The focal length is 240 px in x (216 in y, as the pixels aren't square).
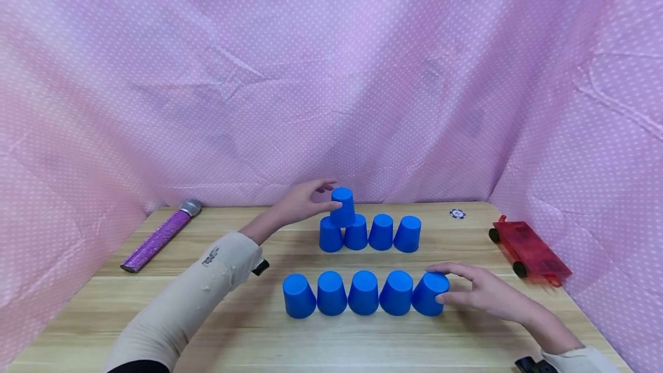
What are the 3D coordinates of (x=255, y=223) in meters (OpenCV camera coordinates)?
(-0.131, 0.068, 0.399)

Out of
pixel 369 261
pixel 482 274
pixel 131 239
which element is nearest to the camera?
pixel 482 274

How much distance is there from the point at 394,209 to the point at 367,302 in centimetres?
31.8

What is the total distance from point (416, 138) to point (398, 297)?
39.5 cm

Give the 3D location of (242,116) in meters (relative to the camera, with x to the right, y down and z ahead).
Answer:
(-0.219, -0.184, 0.567)

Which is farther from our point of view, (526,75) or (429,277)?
(526,75)

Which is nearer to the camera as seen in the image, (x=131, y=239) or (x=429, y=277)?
(x=429, y=277)

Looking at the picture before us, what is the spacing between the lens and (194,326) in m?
0.315

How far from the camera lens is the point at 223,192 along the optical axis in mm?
688

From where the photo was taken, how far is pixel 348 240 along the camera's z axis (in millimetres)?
576

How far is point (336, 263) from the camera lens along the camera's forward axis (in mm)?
548

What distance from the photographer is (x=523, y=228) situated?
0.557 metres

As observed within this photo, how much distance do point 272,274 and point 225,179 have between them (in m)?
0.318

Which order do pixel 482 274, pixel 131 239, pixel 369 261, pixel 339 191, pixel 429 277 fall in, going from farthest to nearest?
pixel 131 239 > pixel 369 261 > pixel 339 191 > pixel 429 277 > pixel 482 274

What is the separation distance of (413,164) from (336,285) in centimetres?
37.6

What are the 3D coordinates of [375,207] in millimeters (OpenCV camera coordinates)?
(119, 67, 701)

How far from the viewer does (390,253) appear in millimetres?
564

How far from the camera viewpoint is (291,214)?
0.419 meters

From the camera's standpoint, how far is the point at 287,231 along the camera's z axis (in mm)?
647

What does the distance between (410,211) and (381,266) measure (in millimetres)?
212

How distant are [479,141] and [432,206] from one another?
225mm

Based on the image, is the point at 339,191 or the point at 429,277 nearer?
the point at 429,277

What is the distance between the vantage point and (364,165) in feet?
2.057
